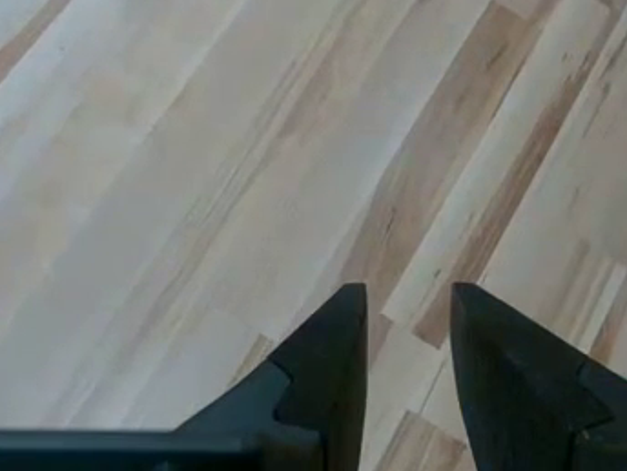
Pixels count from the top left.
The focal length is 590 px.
- What distance is pixel (64,283) from the camera at (centimeters)? No need to be exact. Just the number.
= 35
- How far from pixel (487,57) is pixel (494,276) (centimeters)? No need to be exact. Just the number.
= 15
- Does pixel (494,276) lie beyond 54 cm of the camera?
= No.
- Give the depth of pixel (19,35) relative to the camera. (in centimeters) No need to be exact. Just the number.
= 37
- How far apart are pixel (471,223) and pixel (325,83) in real space, point to point (centimeters)? No need to be exact. Just the number.
= 13
- How far is pixel (325,83) from me, looking through this camera (centimeters)? No need to be exact. Just the number.
= 38
